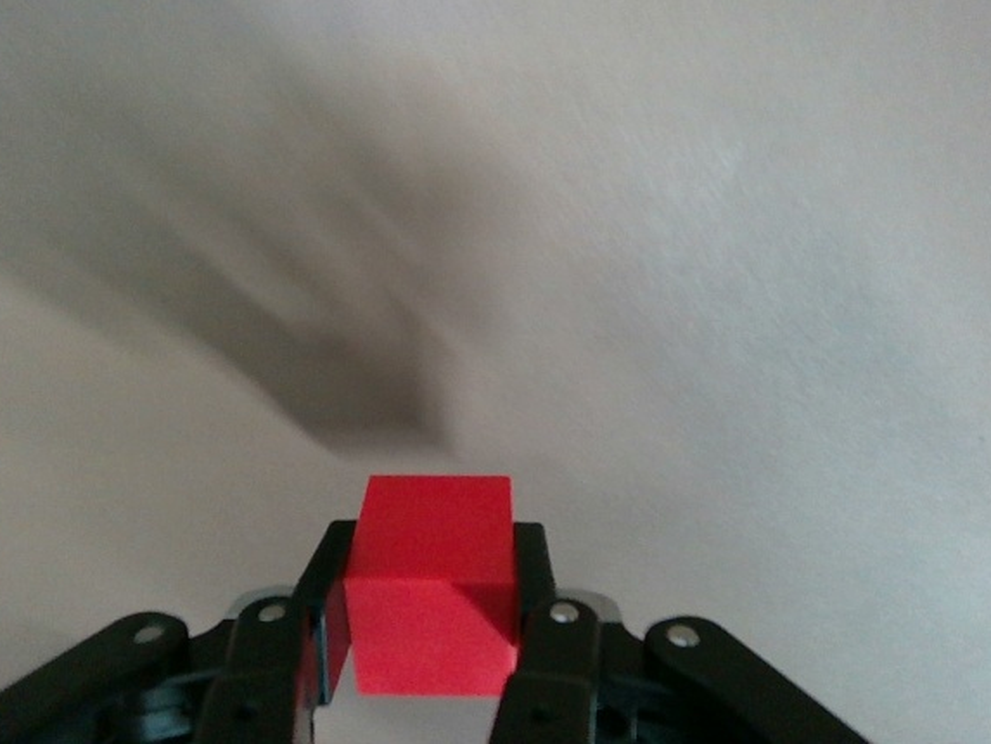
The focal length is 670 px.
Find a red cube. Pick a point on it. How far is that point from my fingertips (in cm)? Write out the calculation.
Where the fingertips would meet: pixel (435, 589), depth: about 16.4 cm
Red cube: pixel (431, 580), depth: about 13.2 cm
Forward = object depth - fingertip depth = 13.2 - 16.4 = -3.2 cm
Right of the fingertips: about 0.1 cm
Down from the fingertips: about -1.4 cm
Distance = sqrt(forward^2 + right^2 + down^2) = sqrt((-3.2)^2 + 0.1^2 + (-1.4)^2) = 3.5 cm
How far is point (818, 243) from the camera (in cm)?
17.4
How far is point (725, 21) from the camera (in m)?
0.15
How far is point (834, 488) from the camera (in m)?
0.21
